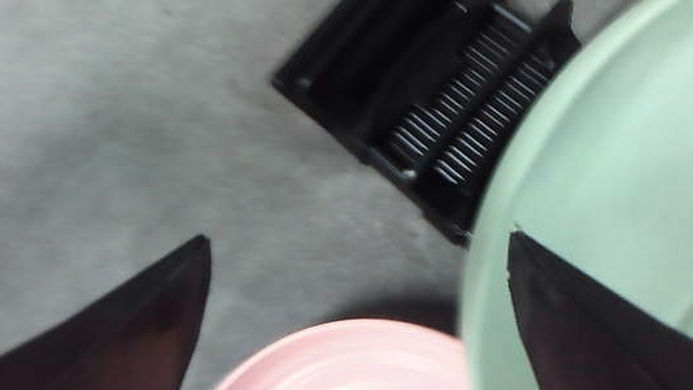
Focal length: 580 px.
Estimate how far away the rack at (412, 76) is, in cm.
30.5
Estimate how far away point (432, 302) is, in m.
0.29
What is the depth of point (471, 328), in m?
0.16
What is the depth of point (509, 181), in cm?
15.7
